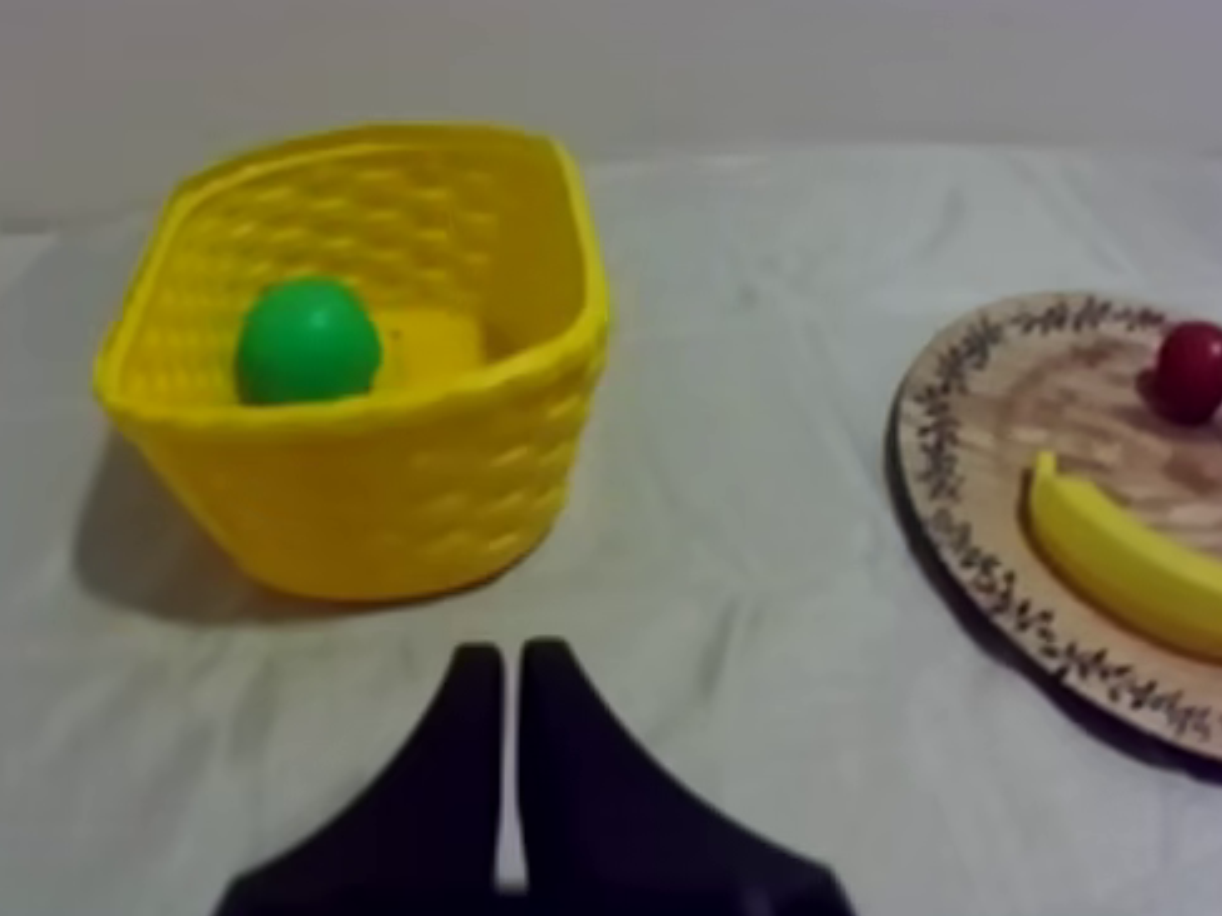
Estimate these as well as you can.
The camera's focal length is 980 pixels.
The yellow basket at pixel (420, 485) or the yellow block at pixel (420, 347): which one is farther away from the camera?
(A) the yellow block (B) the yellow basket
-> A
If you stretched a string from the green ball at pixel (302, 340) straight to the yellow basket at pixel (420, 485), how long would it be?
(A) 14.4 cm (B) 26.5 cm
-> A
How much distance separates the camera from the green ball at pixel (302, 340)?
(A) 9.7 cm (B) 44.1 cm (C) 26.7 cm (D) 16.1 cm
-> B
